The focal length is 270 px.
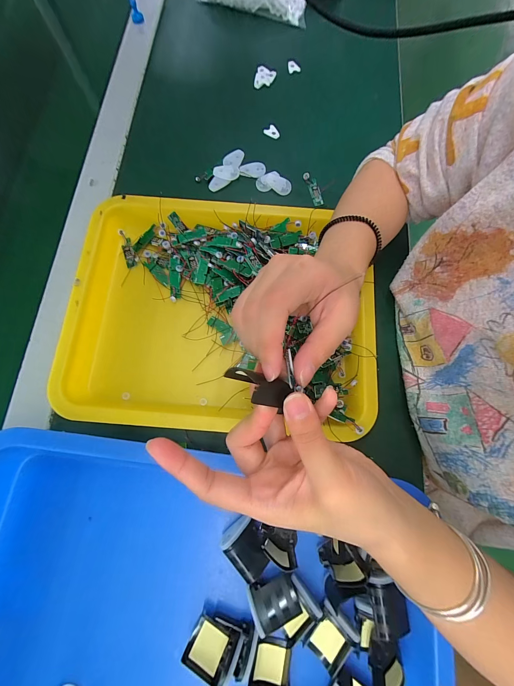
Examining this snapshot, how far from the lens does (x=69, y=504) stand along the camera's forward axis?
27.2 cm

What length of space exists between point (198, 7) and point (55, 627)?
0.894m

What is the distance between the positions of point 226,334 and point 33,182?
73.1 centimetres

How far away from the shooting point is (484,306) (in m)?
0.205

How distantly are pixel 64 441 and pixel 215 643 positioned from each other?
0.725ft

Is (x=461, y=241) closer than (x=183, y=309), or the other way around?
(x=461, y=241)

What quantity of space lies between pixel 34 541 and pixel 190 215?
1.244ft

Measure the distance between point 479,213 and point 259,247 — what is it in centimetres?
19.6

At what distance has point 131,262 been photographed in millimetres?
339

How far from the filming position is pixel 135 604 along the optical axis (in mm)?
251

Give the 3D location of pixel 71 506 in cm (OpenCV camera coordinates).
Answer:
(-18.6, 16.4, 27.2)

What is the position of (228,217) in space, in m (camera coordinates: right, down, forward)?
(-0.035, -0.153, 0.332)

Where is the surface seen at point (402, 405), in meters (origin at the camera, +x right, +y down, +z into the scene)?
(0.164, 0.070, 0.307)

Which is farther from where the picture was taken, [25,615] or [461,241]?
[25,615]

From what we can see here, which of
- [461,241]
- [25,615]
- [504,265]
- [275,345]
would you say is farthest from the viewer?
[25,615]

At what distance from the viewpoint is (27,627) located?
0.795 feet

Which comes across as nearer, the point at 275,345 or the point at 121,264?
the point at 275,345

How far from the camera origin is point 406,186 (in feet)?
0.867

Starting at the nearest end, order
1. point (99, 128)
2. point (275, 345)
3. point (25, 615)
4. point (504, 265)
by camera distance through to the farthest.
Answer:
1. point (275, 345)
2. point (504, 265)
3. point (25, 615)
4. point (99, 128)

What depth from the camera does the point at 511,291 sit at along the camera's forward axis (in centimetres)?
18.7

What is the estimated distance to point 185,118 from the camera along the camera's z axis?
1.373 feet

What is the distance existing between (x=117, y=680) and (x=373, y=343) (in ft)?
1.240

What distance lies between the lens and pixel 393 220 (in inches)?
11.01
